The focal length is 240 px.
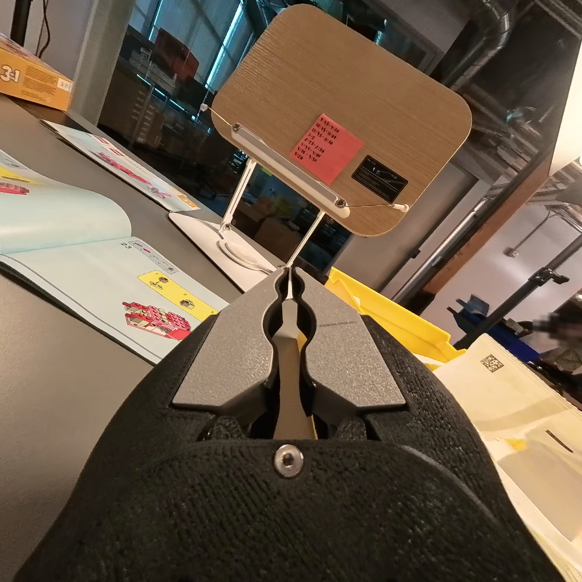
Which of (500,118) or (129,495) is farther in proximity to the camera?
(500,118)

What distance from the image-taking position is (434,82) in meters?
0.341

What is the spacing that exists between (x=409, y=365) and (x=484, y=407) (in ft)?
0.594

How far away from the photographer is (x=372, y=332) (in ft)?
0.289

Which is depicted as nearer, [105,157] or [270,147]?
[270,147]

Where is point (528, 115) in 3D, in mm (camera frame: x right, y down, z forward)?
(2197, -1628, 2259)

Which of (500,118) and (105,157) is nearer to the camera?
(105,157)

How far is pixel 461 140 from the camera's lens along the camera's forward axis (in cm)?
33.5

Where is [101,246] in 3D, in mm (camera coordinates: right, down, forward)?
(-175, -41, 226)

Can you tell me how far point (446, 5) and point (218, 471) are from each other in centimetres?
329.3

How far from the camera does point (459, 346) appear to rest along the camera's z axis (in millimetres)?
608

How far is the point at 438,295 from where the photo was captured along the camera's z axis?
4.177 meters

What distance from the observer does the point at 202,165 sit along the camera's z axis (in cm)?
375.2

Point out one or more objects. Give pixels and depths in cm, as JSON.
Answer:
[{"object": "dark grey table", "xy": [63, 371], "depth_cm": 13.2}, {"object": "pink handwritten note", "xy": [326, 148], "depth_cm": 35.6}, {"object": "black label", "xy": [379, 178], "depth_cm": 34.5}]

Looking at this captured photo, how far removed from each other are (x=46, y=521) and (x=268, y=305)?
4.48 inches

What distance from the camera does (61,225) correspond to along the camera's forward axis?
0.655 ft

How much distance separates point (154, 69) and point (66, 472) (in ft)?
13.800

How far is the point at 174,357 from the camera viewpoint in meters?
0.078
